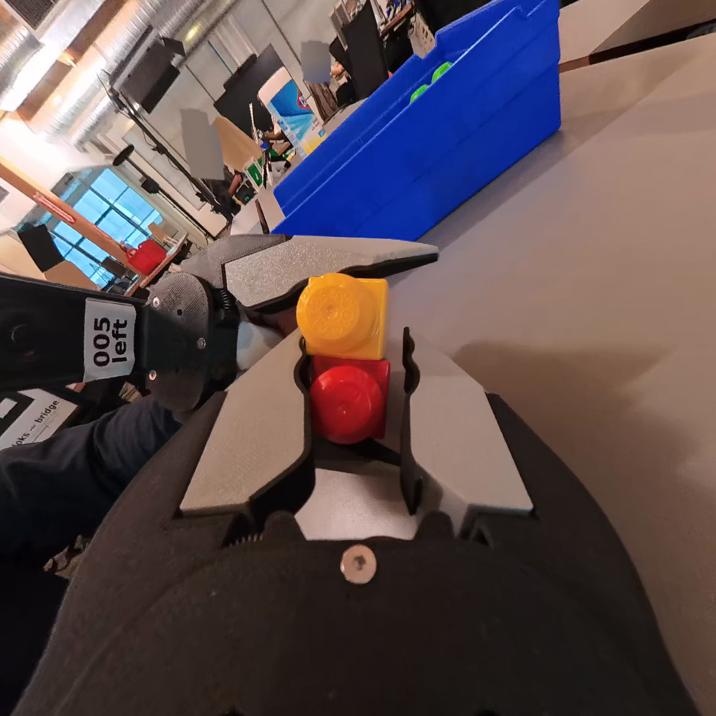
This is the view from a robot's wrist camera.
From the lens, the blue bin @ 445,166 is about 27.2 cm away.
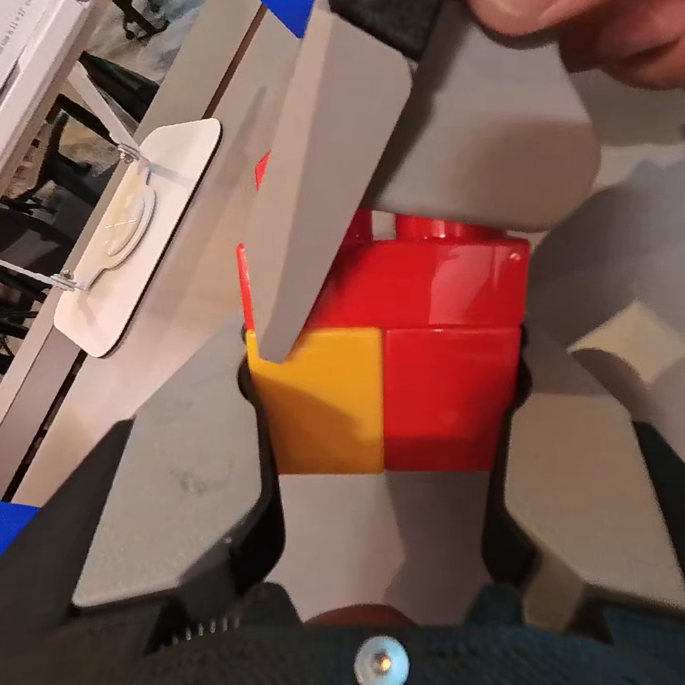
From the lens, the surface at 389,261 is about 9.4 cm away.
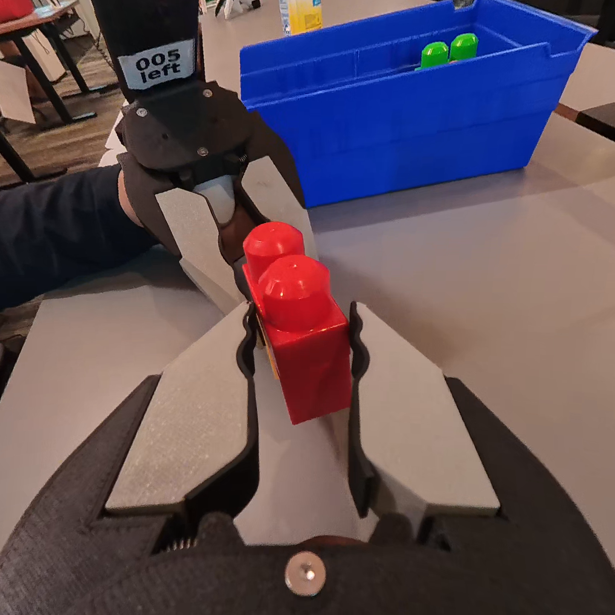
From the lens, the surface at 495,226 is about 30.0 cm away.
